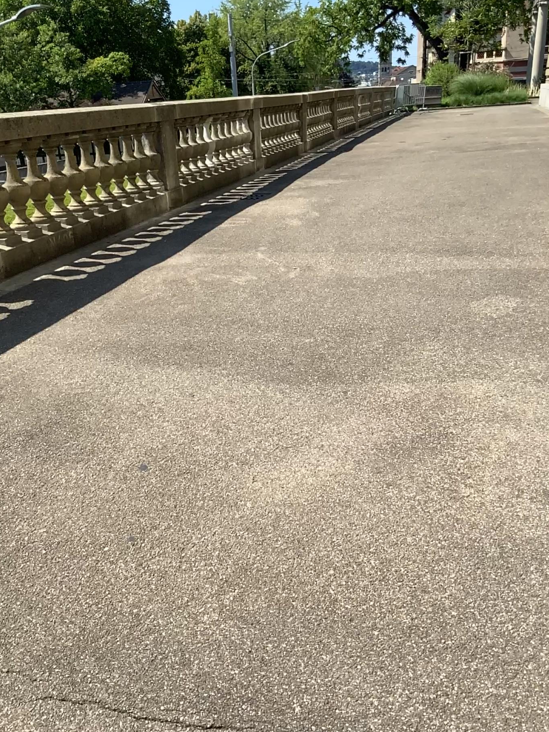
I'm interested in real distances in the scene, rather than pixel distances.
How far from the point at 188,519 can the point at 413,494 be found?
0.69m

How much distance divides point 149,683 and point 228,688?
17 cm

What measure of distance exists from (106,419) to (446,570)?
1.45m

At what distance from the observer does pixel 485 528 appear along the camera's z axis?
1833 mm

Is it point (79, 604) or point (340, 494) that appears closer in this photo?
point (79, 604)

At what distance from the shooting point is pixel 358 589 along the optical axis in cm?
164

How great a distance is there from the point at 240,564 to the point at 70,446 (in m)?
0.94

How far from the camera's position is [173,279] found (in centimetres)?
438

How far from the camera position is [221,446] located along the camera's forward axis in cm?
233

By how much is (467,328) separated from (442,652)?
208cm

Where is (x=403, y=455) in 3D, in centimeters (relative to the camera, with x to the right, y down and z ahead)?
(44, 31, 221)

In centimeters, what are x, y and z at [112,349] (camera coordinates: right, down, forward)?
(-82, -8, 327)

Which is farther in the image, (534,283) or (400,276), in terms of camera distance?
(400,276)

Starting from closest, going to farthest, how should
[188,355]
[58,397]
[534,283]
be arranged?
[58,397] → [188,355] → [534,283]

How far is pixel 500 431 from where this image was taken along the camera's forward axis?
2.31m

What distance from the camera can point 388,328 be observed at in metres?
3.33

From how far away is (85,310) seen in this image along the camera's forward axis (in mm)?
3913

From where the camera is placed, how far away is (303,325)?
343cm

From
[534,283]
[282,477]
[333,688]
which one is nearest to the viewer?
[333,688]

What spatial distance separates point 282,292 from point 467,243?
5.32 feet

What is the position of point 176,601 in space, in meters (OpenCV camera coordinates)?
(-0.24, 0.59, 1.62)

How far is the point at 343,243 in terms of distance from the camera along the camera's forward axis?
4939 millimetres

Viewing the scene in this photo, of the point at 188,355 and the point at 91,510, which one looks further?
the point at 188,355
